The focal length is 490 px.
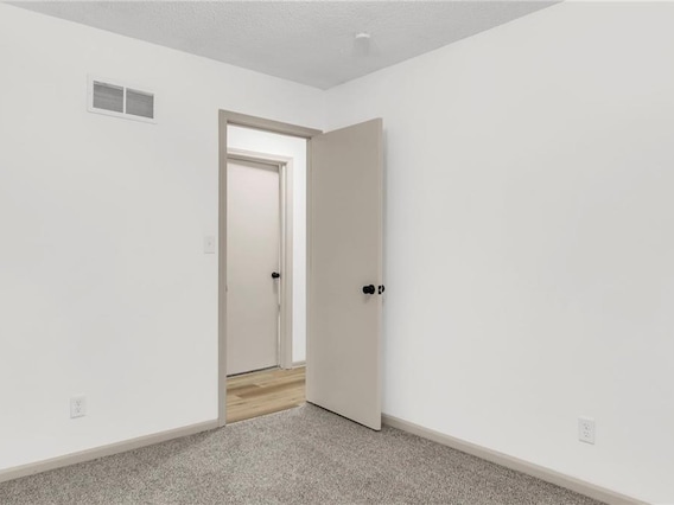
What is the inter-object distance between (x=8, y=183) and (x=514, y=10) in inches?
105

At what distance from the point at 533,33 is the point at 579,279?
1.26 metres

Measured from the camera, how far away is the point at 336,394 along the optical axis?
3424 millimetres

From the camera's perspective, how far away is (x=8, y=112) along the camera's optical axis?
7.90 feet

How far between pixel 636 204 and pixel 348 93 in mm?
2086

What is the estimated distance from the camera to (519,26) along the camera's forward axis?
8.43ft

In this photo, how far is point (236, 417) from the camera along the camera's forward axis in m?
3.35

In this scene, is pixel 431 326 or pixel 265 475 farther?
pixel 431 326

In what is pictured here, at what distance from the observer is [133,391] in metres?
2.82

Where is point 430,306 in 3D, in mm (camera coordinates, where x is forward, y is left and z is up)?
(3002, -567, -329)

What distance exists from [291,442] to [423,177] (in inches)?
70.5

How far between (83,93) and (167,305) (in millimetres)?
1272

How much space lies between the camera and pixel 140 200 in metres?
2.83

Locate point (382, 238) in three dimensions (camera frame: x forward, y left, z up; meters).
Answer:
(3.20, -0.30, 0.09)

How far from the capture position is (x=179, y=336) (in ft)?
9.83

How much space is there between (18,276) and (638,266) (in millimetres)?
2927

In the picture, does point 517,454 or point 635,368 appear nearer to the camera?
point 635,368

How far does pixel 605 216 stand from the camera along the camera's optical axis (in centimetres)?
225

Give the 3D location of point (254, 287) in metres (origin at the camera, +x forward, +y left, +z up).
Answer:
(4.58, 0.77, -0.33)

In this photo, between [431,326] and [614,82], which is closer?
[614,82]

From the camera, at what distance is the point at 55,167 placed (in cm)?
254
